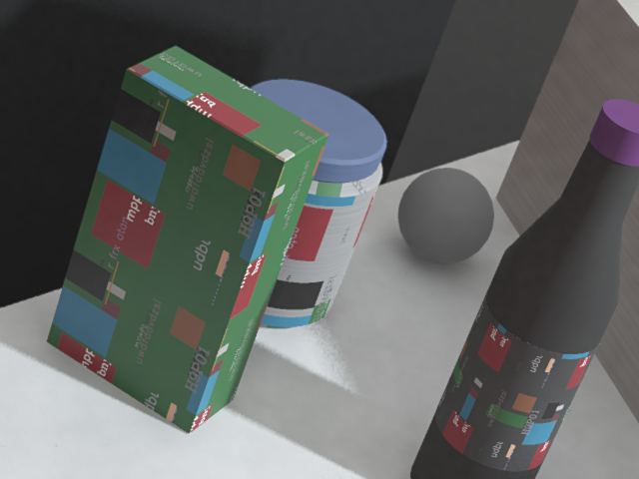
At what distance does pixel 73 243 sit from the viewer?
1.699m

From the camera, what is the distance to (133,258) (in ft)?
3.292

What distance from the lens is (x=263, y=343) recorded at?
3.640ft

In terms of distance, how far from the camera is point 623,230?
1.184m

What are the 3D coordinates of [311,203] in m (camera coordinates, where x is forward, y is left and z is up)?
(1.072, 0.004, 0.019)

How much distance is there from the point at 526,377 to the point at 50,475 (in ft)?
0.760

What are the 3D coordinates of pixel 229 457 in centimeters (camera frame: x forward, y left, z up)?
(102.0, 4.5, -10.9)

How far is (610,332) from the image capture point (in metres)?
1.190

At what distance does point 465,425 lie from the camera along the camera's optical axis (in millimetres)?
1007

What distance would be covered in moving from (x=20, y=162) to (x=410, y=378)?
1.815 ft

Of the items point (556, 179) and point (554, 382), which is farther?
point (556, 179)

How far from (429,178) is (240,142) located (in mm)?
282

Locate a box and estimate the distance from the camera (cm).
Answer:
(184,236), 98.3 cm

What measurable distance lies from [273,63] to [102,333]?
29.96 inches

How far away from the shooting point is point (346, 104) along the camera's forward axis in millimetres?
1119

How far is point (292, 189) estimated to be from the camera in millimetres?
967

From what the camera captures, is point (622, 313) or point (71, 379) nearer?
point (71, 379)

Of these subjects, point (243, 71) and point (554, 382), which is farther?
point (243, 71)
